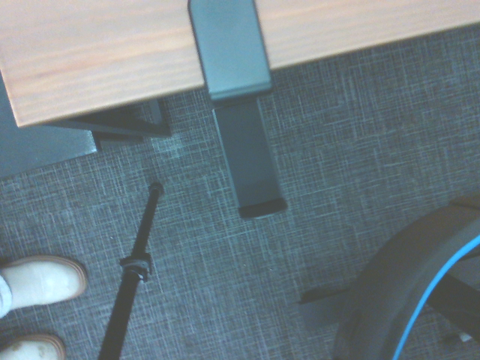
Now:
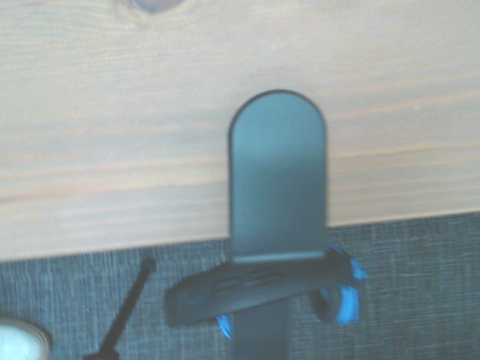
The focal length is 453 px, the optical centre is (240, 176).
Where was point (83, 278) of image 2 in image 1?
[101, 209]
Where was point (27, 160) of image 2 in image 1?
[55, 46]
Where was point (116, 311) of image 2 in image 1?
[136, 234]
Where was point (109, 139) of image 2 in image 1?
[108, 22]
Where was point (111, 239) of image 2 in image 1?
[122, 95]
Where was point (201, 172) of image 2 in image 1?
[176, 38]
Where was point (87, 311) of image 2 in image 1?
[110, 238]
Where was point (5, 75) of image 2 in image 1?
out of view
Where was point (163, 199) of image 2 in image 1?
[153, 61]
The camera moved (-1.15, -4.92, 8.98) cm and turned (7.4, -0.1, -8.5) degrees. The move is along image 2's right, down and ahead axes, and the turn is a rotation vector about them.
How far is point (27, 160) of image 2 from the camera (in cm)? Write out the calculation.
In image 1: (55, 46)
Lens distortion: small
With the camera's turn undone = (55, 46) rotated by (-7.4, 0.1, 8.5) degrees = (78, 83)
Shift in y = 83 - 160 = -77 px
Pixels from centre = 83 - 176 = -93 px
Depth = (focal length * move down - pixels from centre * move ahead) / shift = (453 * (-4.92) - (-93) * 8.98) / (-77) = (-2228.76 - (-835.14)) / (-77) = -1393.62 / (-77) = 18.1 cm
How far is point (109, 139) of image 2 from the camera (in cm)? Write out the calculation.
In image 1: (108, 22)
Lens distortion: small
With the camera's turn undone = (108, 22) rotated by (-7.4, 0.1, 8.5) degrees = (133, 68)
Shift in y = 68 - 139 = -71 px
Pixels from centre = 68 - 176 = -108 px
Depth = (focal length * move down - pixels from centre * move ahead) / shift = (453 * (-4.92) - (-108) * 8.98) / (-71) = (-2228.76 - (-969.84)) / (-71) = -1258.92 / (-71) = 17.7 cm
